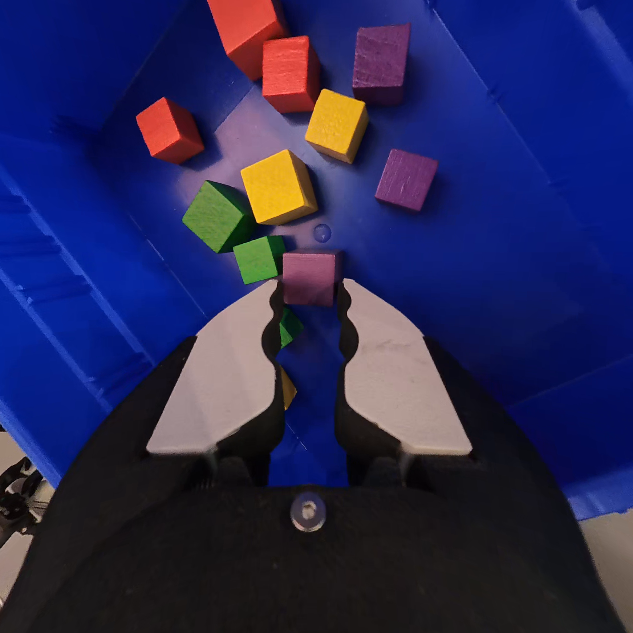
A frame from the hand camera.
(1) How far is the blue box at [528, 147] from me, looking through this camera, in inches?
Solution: Roughly 4.8 inches.
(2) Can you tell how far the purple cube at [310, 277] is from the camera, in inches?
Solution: Roughly 5.3 inches.
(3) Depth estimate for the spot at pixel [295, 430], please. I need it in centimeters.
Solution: Roughly 19.3 centimeters.
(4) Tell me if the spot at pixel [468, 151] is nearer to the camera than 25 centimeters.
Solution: Yes.
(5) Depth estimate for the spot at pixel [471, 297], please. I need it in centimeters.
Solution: Roughly 14.5 centimeters.
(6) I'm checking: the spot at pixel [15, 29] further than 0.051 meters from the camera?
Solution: Yes.
